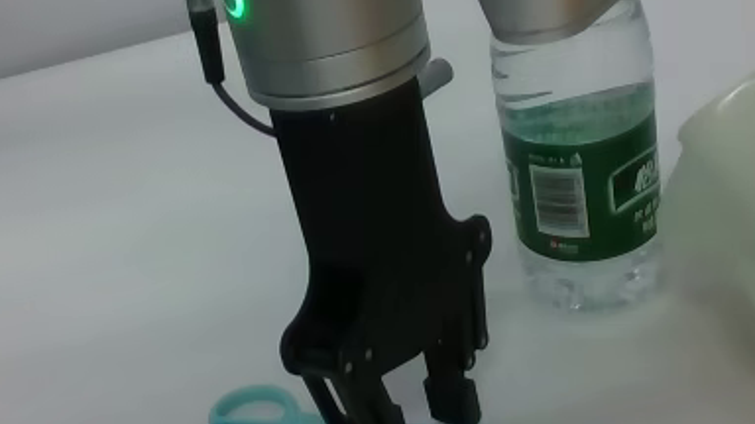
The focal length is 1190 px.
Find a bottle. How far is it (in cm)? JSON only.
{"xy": [575, 97], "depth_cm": 43.3}
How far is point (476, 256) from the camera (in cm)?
39.7
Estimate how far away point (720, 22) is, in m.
0.688
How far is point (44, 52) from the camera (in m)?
0.823
